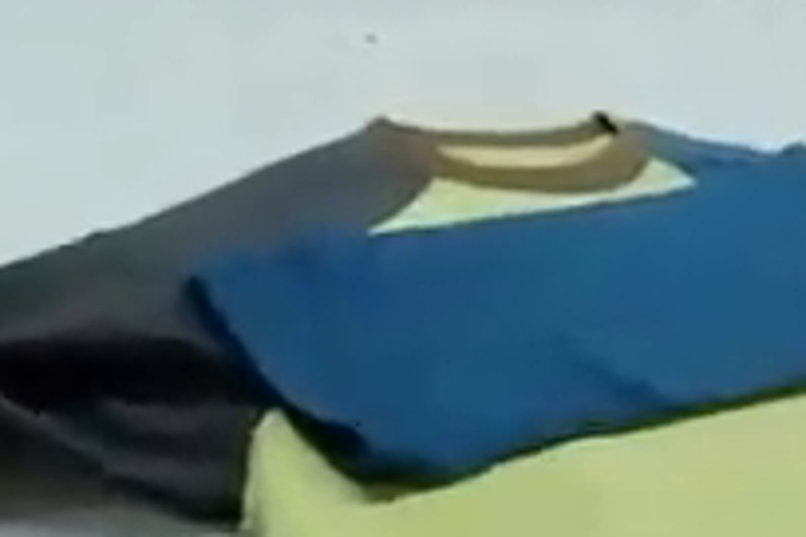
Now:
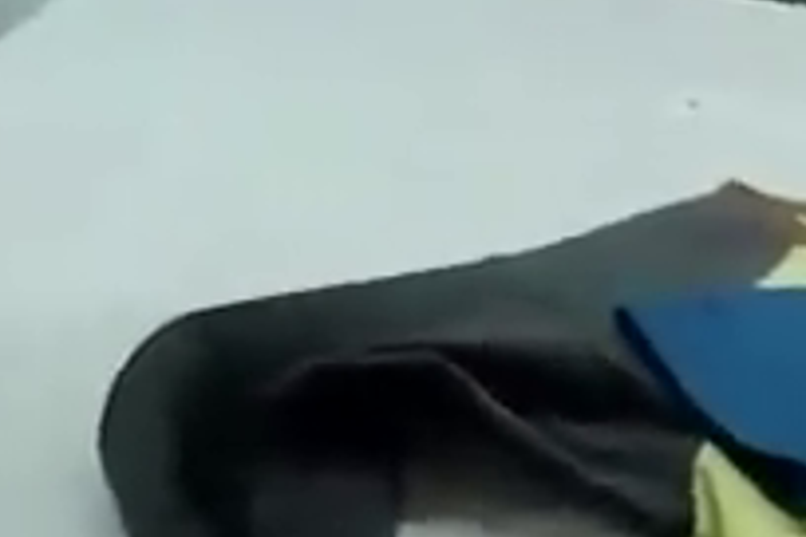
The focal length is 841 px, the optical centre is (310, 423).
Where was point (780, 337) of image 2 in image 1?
[378, 286]
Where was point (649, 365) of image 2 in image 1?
[218, 334]
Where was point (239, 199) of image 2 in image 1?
out of view
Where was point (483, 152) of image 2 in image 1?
[124, 118]
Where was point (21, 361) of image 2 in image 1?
out of view
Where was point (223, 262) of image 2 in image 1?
out of view
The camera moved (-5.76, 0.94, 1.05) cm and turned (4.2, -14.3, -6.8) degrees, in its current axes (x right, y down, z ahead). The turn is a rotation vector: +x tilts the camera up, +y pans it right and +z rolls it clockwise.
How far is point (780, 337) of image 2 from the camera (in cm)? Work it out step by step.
Same point in image 1: (378, 286)
Lens distortion: too large to triangulate
Depth by eye ≈ 22.2 cm
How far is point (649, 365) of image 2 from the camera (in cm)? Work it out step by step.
Same point in image 1: (218, 334)
Lens distortion: too large to triangulate
Depth by eye ≈ 21.3 cm
